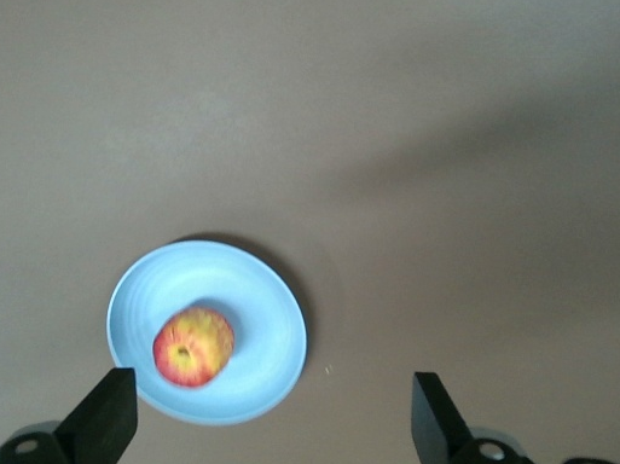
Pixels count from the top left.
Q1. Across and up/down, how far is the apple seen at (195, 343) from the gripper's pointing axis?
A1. left: 3.5 inches, down: 2.7 inches

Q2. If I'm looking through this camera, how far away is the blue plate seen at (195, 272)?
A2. about 18.4 inches

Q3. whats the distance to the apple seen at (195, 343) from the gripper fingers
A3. about 10.9 inches

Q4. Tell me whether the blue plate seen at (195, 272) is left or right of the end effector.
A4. left

